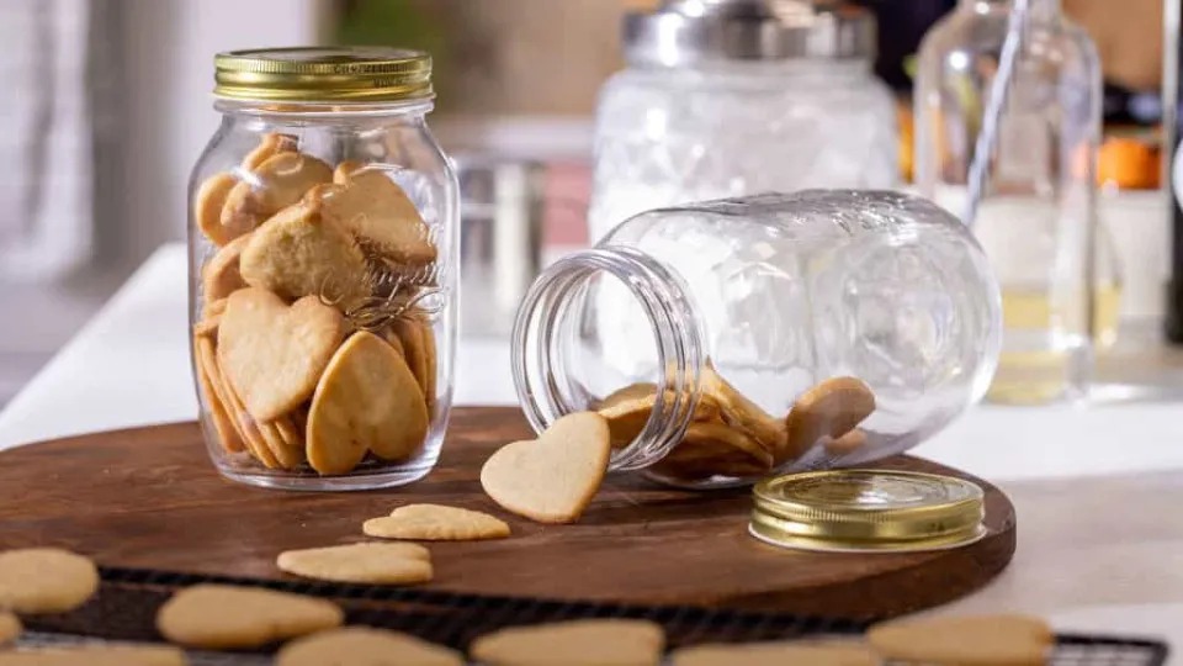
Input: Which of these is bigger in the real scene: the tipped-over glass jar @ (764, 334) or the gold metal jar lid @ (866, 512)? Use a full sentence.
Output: Measured along its longest side, the larger of the tipped-over glass jar @ (764, 334) and the gold metal jar lid @ (866, 512) is the tipped-over glass jar.
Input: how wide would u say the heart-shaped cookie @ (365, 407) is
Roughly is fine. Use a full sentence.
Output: The real-world width of the heart-shaped cookie @ (365, 407) is close to 5 cm.
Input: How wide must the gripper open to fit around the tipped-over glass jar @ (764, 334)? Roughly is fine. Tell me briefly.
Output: The tipped-over glass jar @ (764, 334) is roughly 10 cm across.
